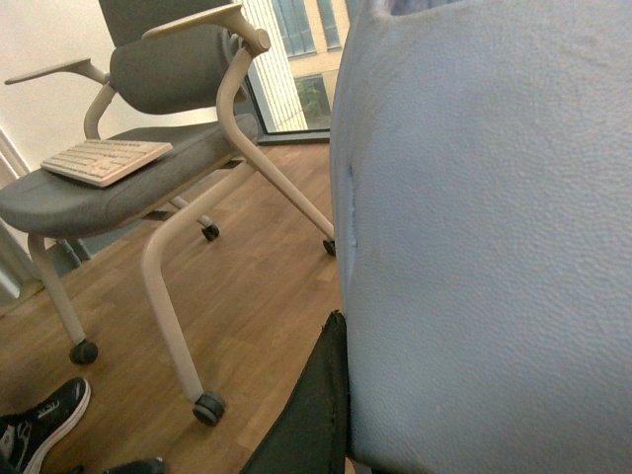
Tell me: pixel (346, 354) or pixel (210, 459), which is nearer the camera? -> pixel (346, 354)
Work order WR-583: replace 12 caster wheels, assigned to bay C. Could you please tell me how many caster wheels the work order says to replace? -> 12 caster wheels
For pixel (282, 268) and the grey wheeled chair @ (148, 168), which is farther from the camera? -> pixel (282, 268)
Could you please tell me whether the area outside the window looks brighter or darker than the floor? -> The area outside the window looks brighter than the floor.
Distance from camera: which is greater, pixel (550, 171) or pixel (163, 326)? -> pixel (163, 326)
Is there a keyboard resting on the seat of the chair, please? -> Yes, a light-coloured keyboard is resting on the seat.
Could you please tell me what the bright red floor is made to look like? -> The floor is brown, with a wood look.
